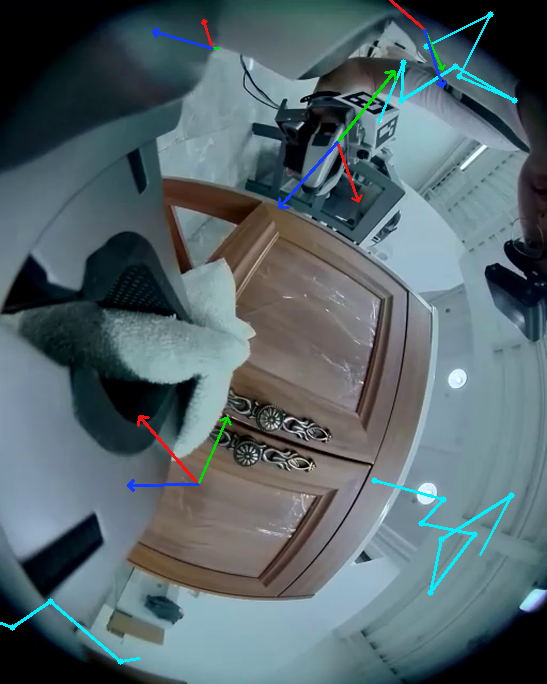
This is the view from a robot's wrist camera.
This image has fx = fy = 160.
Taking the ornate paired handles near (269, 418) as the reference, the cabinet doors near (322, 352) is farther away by 5cm.
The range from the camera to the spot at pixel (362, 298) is 22cm.
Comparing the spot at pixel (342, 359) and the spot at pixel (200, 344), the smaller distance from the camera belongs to the spot at pixel (200, 344).
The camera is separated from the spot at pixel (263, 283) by 19cm.
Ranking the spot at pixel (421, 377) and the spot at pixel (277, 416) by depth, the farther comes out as the spot at pixel (421, 377).
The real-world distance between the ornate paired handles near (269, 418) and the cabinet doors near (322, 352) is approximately 10cm.
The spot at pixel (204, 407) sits 8cm from the camera.
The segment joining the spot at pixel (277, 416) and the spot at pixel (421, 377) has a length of 25cm.
